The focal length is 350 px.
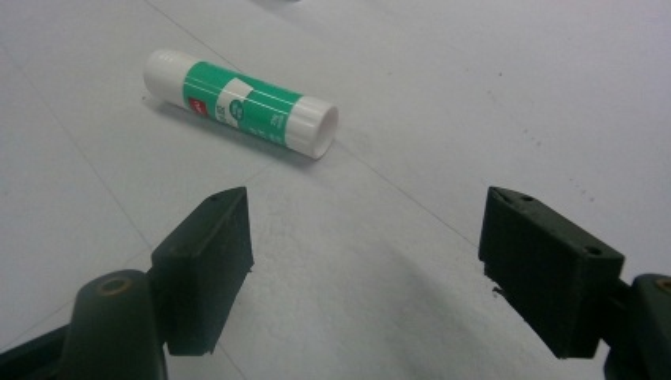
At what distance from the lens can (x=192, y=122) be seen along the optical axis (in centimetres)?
17.6

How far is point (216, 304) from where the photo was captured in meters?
0.071

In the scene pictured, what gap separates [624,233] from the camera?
0.143m

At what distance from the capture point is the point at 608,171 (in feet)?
0.530

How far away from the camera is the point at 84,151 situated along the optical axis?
0.165 metres

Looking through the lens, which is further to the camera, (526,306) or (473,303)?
(473,303)

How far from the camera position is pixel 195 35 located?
223mm

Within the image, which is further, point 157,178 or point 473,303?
point 157,178

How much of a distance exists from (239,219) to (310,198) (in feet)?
0.215

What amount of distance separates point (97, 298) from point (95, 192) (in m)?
0.116

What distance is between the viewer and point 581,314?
2.69 inches

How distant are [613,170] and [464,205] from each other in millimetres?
79

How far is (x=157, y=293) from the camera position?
63mm

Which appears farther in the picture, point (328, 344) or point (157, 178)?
point (157, 178)

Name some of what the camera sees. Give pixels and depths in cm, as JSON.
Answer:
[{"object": "glue stick", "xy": [241, 103], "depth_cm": 15.1}]

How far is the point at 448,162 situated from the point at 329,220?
0.065 m

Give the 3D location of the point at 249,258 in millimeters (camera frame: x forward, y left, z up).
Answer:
(94, 24, -19)

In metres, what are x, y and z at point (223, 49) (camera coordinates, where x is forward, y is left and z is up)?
(0.214, 0.069, 0.087)
